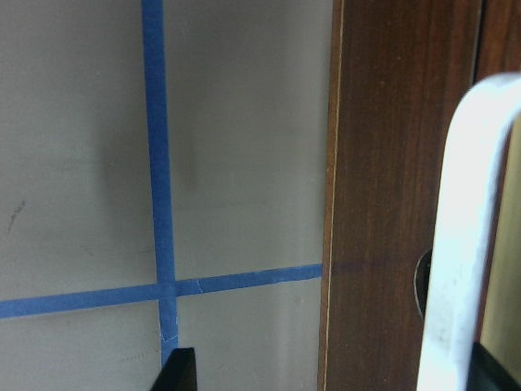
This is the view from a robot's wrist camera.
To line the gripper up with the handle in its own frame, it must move 8.5 centimetres up.
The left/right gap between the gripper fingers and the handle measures 3.6 centimetres to the right.
